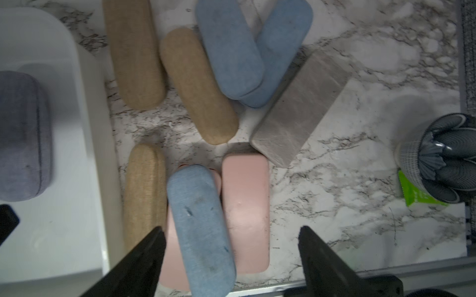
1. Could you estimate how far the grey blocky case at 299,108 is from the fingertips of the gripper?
About 20 cm
